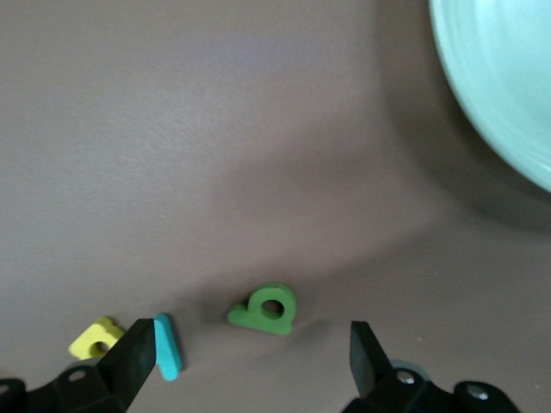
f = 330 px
camera to the spot at (294,36) distance pls
A rough figure will do.
Answer:
15 cm
Can you tell how far the spot at (430,145) is from the camera? A rough figure will do.
Answer:
15 cm
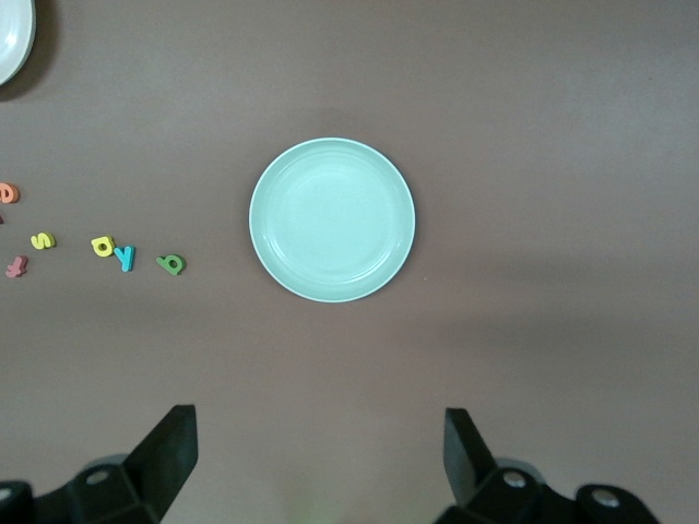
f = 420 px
camera to the spot at (75,171) distance pls
A rough figure will do.
Answer:
53 cm
Can you tell how far the spot at (481,187) is from the camera? A rough figure will do.
Answer:
51 cm
